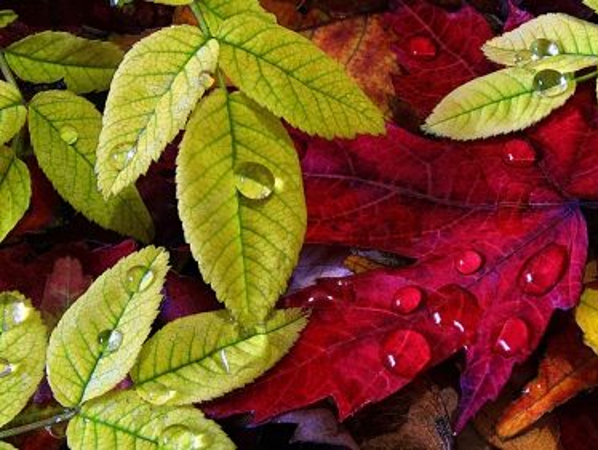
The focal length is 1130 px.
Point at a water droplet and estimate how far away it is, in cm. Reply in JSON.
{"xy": [544, 269], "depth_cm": 20.5}
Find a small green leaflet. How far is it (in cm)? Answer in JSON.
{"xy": [240, 202], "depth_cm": 18.6}
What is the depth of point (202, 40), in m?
0.19
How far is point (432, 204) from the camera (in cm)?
20.9
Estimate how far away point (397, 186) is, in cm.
20.9
